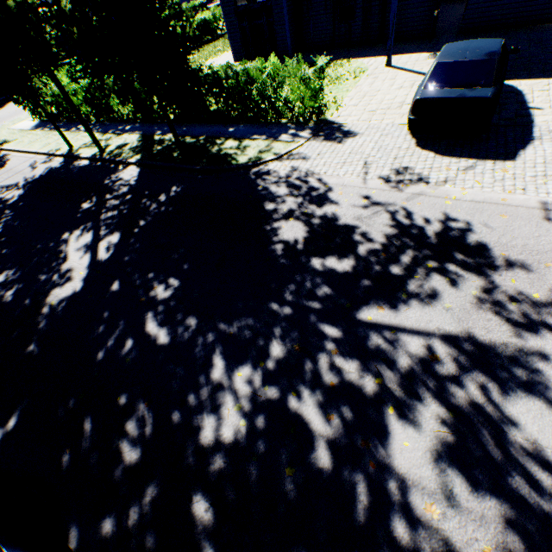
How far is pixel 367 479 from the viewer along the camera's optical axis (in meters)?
3.11

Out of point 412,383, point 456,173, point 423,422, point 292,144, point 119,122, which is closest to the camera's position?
point 423,422

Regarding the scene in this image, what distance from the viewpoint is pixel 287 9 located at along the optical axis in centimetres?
1496

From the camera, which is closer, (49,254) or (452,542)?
(452,542)

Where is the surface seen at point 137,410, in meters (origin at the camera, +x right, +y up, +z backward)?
(-2.07, -2.02, -4.12)

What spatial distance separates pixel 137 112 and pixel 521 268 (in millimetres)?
15411

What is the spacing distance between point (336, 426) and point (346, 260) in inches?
113

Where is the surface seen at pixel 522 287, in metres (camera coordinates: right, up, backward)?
(3.80, -0.18, -4.26)

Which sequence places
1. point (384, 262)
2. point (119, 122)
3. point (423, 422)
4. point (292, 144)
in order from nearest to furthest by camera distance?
point (423, 422), point (384, 262), point (292, 144), point (119, 122)

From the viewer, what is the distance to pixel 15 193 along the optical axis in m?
10.5

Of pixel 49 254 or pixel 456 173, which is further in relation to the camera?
pixel 49 254

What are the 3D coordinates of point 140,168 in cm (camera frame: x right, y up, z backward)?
(-489, 387, -994)

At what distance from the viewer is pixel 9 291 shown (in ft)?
21.5

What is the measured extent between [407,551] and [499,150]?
7.99 meters

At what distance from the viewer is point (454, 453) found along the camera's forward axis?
3127 mm

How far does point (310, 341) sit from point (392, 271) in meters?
1.97

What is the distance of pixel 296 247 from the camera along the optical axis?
576 centimetres

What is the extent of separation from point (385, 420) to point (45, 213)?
1108 cm

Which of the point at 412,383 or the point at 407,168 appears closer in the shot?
the point at 412,383

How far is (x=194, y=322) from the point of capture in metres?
4.99

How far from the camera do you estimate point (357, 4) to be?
14258 mm

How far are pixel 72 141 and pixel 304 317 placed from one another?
1500 centimetres

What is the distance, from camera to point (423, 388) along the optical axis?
3609mm
